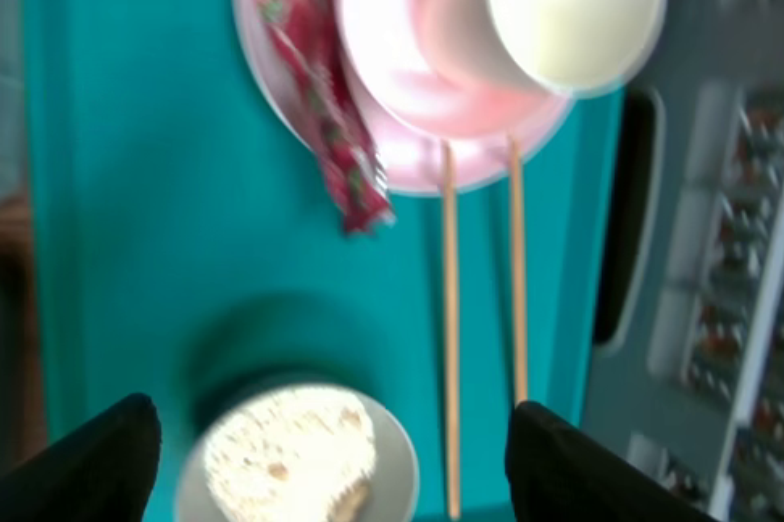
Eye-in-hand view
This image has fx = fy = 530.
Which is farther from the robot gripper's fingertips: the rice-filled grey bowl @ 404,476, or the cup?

rice-filled grey bowl

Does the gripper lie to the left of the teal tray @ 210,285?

No

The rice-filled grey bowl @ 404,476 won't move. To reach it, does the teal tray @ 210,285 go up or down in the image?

down

